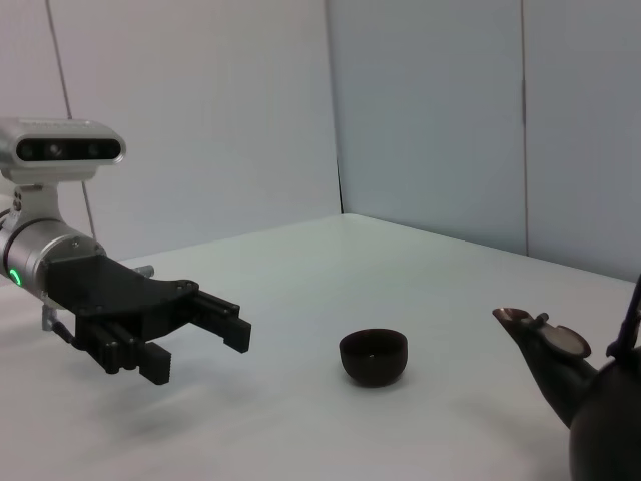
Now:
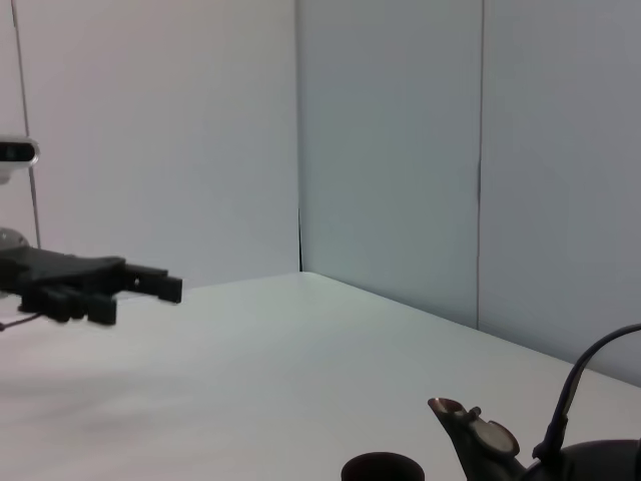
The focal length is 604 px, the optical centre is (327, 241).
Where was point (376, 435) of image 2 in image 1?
[435, 358]
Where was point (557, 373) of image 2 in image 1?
[615, 290]
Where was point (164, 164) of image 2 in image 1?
[200, 116]
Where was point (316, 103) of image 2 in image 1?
[347, 40]
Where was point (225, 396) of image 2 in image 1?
[283, 332]
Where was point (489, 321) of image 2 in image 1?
[540, 246]
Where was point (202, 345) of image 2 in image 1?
[255, 288]
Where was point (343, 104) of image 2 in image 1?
[374, 38]
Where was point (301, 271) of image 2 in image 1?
[343, 213]
